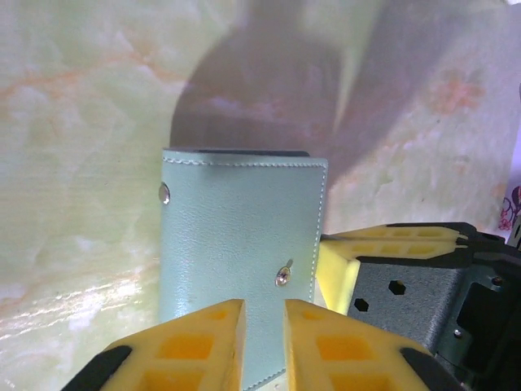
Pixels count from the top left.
How big is the gap between the gripper tips and the holder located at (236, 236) (cm)?
3.1

